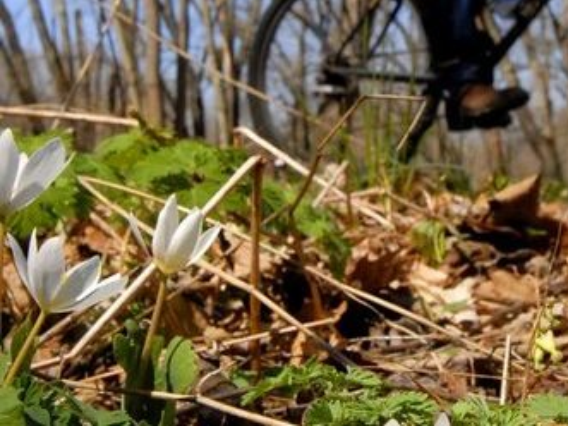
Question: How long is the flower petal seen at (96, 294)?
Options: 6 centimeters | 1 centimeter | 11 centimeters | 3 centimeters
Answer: 3 centimeters

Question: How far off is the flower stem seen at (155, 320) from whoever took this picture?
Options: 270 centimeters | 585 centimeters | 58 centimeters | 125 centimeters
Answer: 58 centimeters

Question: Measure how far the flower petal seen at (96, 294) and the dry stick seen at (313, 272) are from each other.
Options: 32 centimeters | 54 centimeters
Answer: 32 centimeters

